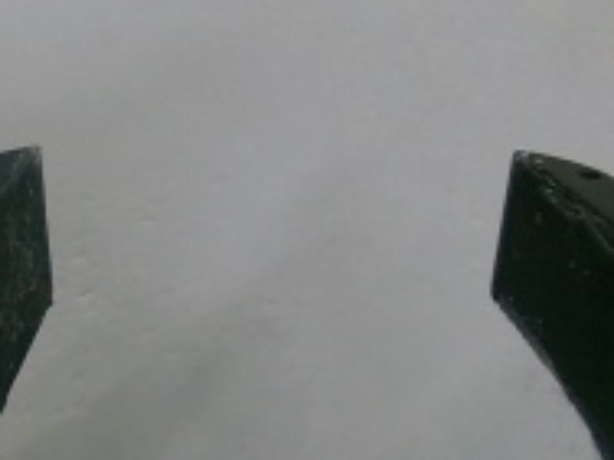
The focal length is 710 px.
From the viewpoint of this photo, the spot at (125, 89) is one hundred sixty-seven millimetres away.
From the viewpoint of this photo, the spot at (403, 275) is one hundred fifty-seven millimetres away.
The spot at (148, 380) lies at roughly one hundred thirty-five millimetres from the camera.
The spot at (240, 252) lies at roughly one hundred fifty-two millimetres from the camera.
